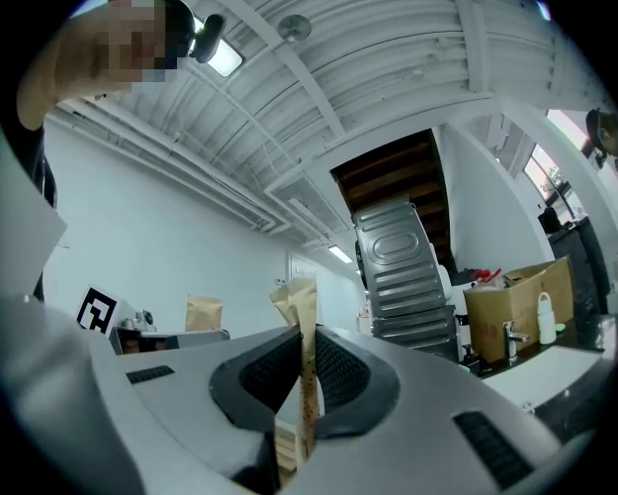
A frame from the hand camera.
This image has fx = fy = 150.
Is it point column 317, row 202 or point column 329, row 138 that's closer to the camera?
point column 329, row 138

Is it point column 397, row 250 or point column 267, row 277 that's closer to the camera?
point column 397, row 250

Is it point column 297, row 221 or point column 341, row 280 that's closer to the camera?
point column 297, row 221

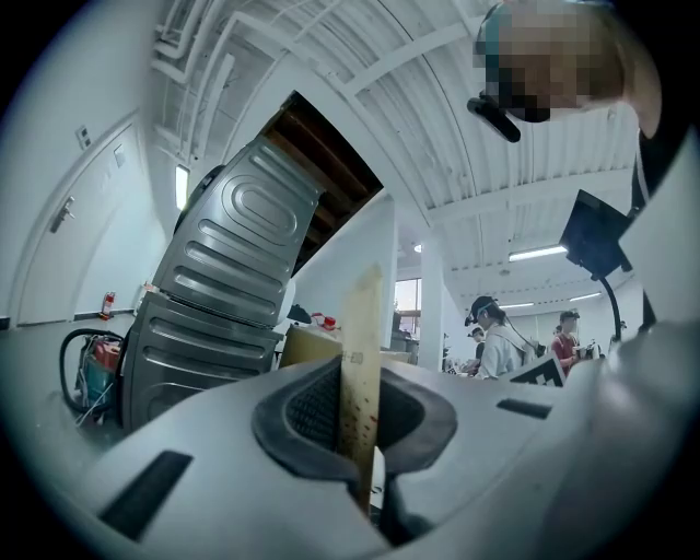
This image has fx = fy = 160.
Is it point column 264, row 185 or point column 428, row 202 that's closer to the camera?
point column 264, row 185

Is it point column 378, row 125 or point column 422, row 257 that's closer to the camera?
point column 378, row 125

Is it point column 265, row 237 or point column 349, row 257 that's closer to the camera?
point column 265, row 237

